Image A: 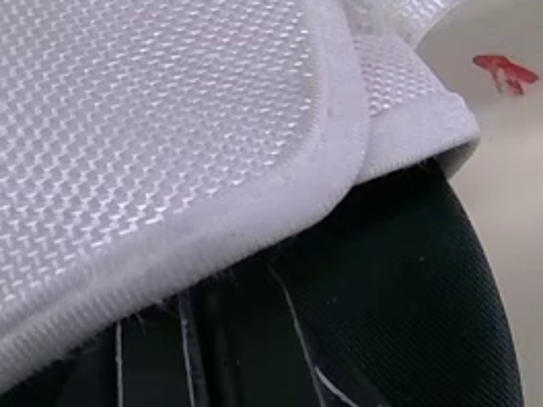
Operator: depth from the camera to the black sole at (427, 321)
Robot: ~4.0 in
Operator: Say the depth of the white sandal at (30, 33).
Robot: ~3.7 in
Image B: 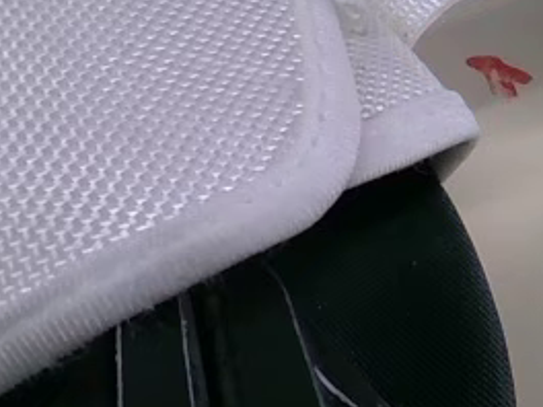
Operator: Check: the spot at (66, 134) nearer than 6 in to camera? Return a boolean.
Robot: True
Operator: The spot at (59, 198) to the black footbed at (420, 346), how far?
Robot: ~1.8 in
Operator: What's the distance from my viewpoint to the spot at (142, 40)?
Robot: ~3.7 in
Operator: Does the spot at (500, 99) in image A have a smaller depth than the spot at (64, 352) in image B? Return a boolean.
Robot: False
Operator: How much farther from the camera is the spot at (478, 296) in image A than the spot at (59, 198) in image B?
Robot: 0.8 in
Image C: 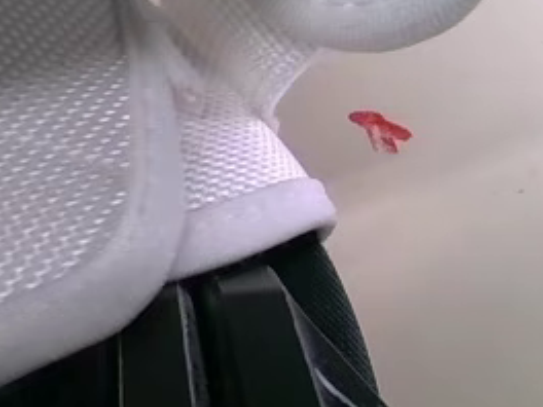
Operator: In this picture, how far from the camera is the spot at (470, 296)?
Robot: ~5.5 in
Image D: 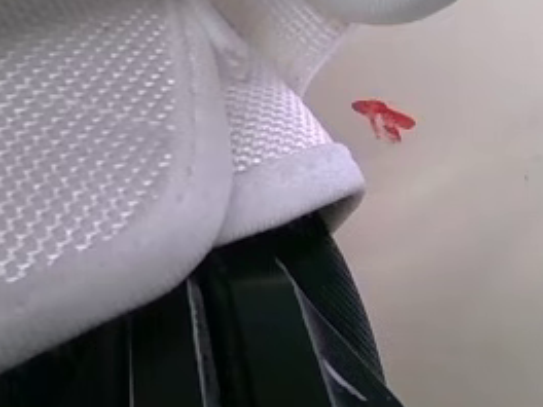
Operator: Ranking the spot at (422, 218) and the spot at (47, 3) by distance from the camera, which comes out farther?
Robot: The spot at (422, 218)
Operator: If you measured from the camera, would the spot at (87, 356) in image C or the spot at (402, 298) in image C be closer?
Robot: The spot at (87, 356) in image C
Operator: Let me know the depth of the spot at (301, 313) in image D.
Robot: ~2.7 in
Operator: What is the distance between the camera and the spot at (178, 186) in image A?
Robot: ~3.3 in
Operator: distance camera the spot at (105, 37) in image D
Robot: ~3.1 in
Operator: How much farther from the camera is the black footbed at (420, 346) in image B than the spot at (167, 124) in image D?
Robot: 0.9 in
